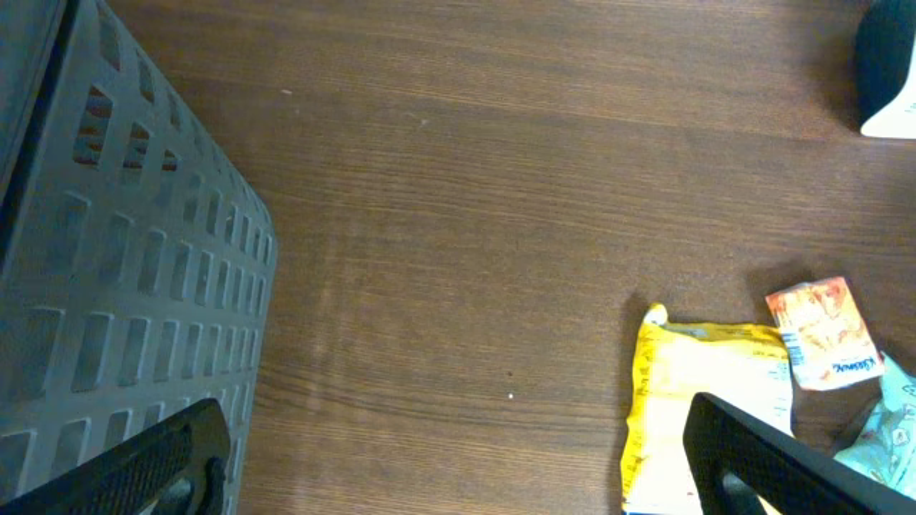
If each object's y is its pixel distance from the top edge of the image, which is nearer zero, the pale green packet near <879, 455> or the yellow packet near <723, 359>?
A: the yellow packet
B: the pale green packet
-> A
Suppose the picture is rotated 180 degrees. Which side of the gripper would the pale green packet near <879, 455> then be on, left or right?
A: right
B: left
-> B
